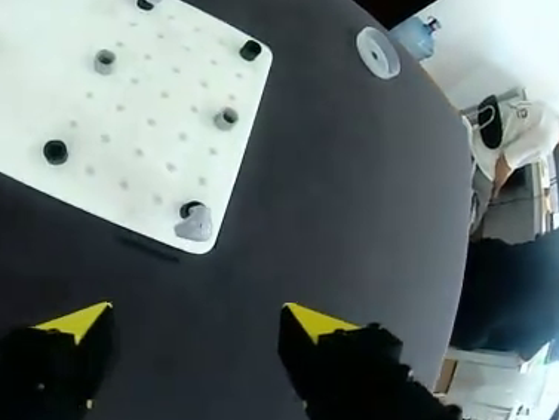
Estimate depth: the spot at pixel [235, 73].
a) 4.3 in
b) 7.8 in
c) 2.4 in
b)

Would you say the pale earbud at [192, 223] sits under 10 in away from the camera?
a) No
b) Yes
b)

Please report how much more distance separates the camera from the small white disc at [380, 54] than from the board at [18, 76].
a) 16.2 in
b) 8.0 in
b)

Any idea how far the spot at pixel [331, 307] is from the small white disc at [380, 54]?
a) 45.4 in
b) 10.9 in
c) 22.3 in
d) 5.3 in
b)

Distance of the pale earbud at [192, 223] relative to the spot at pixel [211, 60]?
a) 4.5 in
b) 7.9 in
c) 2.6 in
a)

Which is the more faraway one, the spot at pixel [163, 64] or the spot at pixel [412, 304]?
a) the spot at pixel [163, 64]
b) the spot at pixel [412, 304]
b)

